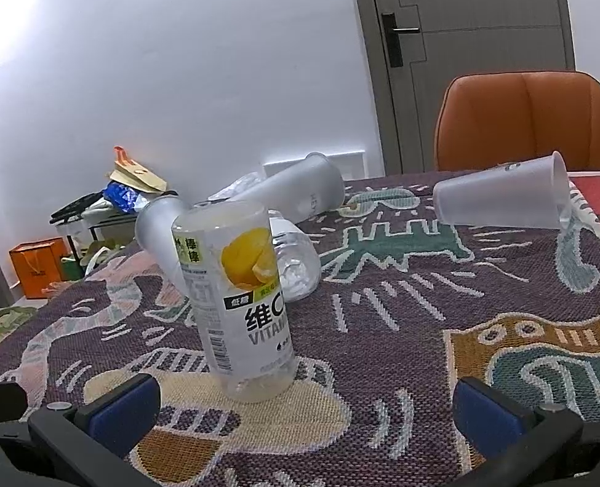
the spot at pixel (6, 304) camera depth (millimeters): 2547
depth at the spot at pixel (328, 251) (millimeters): 517
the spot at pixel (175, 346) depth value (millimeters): 388
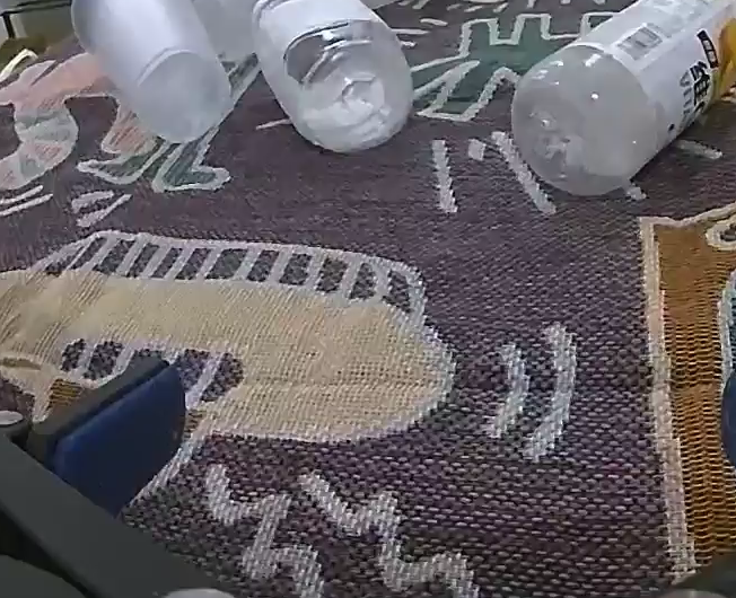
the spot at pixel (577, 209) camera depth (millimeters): 338
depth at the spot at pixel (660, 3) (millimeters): 346
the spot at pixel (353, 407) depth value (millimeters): 273
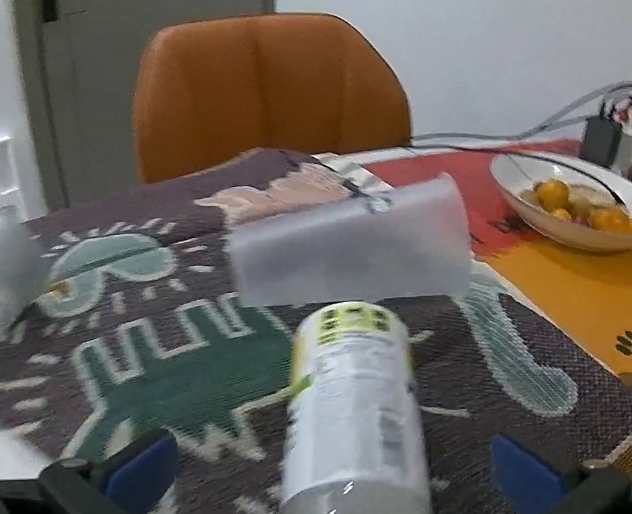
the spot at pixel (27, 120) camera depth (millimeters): 1378
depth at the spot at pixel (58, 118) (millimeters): 1431
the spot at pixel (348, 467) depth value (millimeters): 171
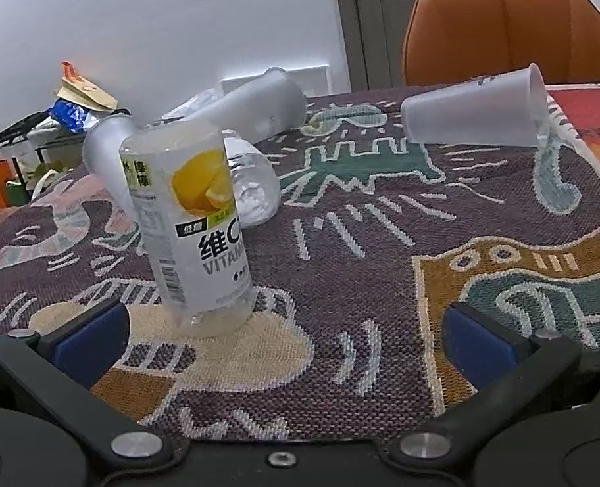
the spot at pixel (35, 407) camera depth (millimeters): 68
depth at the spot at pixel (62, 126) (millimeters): 1961
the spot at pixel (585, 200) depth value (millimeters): 339
